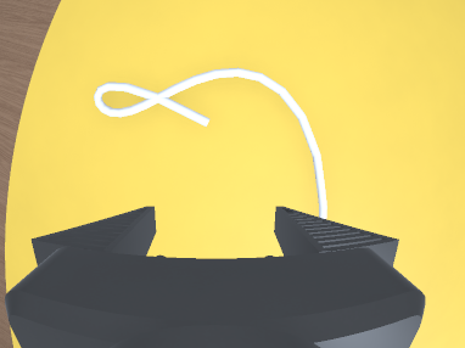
How far off are the gripper fingertips from the spot at (69, 111)? I need it in inches. 5.4 in.
